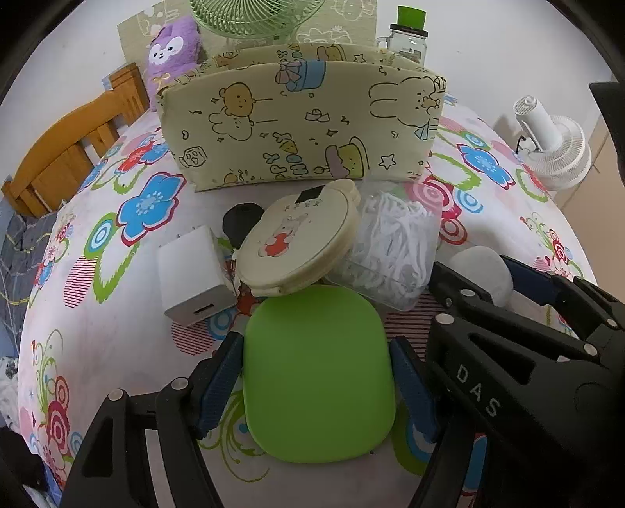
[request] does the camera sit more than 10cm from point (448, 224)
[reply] yep
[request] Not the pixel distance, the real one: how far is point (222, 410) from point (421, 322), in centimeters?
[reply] about 11.2cm
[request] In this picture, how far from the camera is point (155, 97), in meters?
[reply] about 0.097m
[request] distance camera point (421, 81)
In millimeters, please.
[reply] about 103mm
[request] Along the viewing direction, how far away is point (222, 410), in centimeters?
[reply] about 8.1cm
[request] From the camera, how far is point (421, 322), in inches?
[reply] about 5.0in
